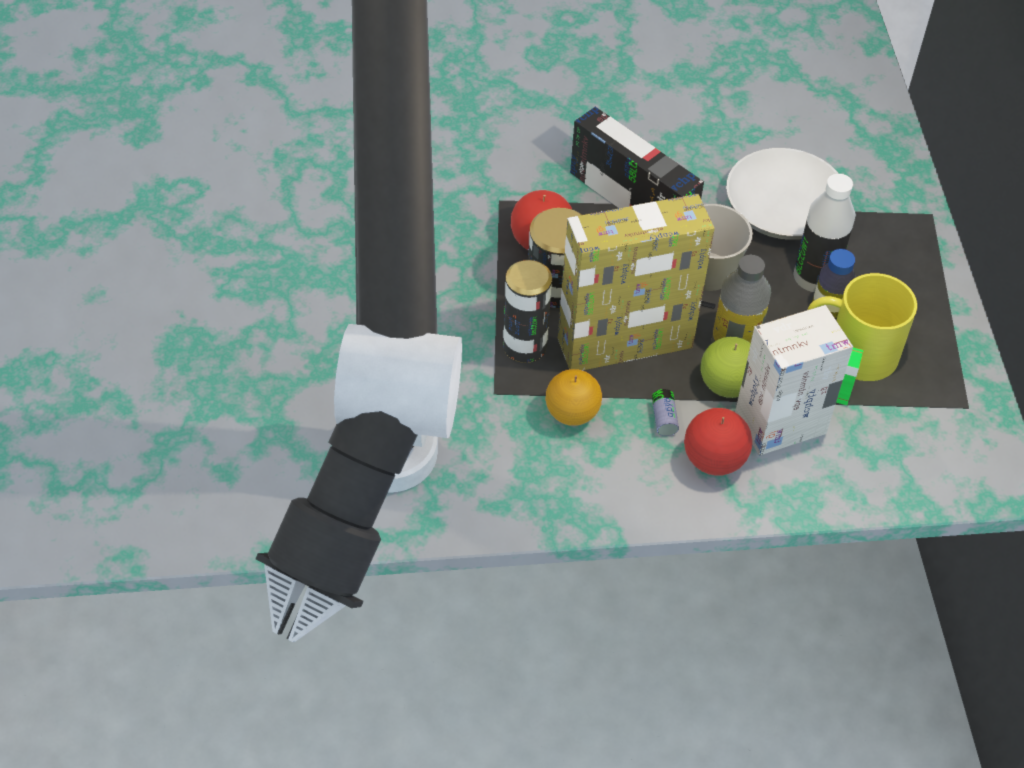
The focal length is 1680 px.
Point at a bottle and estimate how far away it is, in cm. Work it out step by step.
Position in the image: (742, 300)
Edges: (720, 296), (767, 305)
Size in the image = sqrt((767 - 720)^2 + (305 - 296)^2) = 48 px
Physical size ≈ 5.5 cm
Depth = focal length * physical size / size in the image = 1680 * 5.5 / 48 = 192.5 cm
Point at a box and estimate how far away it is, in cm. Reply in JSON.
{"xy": [625, 164], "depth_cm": 212.7}
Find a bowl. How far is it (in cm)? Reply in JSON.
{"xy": [777, 189], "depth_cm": 221.8}
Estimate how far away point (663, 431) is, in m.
1.967
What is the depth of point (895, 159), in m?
2.266
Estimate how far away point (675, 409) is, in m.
1.976
